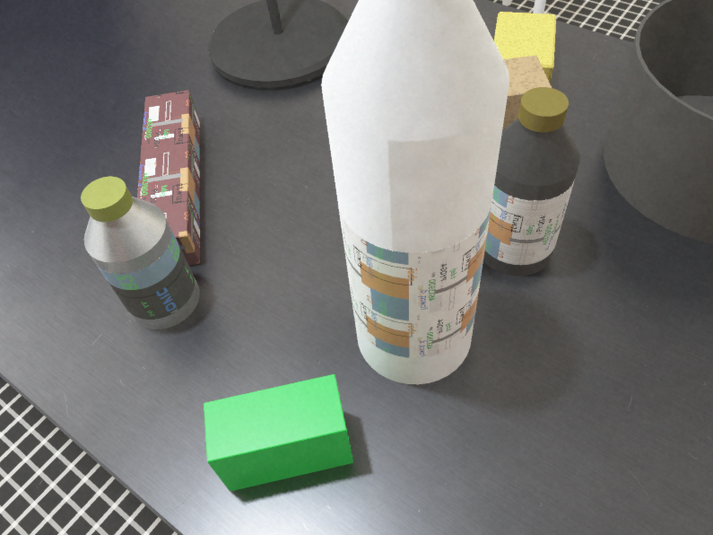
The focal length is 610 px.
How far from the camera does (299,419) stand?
0.378 meters

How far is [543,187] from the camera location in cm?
41.8

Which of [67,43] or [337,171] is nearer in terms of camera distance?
[337,171]

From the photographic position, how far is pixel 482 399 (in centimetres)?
43.8

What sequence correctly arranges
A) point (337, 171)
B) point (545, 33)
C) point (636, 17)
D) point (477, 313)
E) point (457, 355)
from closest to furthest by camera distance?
point (337, 171) → point (457, 355) → point (477, 313) → point (545, 33) → point (636, 17)

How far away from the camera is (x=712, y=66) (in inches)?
22.96

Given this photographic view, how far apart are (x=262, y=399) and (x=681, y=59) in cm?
49.6

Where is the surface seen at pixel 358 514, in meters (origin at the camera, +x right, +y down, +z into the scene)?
(0.001, 0.159, 0.396)

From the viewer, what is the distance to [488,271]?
504 millimetres

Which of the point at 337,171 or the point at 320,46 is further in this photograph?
the point at 320,46

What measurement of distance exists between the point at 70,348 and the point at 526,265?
369mm

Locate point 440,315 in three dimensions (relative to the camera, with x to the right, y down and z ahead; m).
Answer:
(0.052, 0.030, 0.378)

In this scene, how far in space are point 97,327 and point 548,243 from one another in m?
0.366

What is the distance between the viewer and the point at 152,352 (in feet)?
1.580

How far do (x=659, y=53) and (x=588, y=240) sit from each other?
197mm

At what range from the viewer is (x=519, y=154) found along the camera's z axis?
41.4cm

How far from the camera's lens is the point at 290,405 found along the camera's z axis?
38.4 centimetres

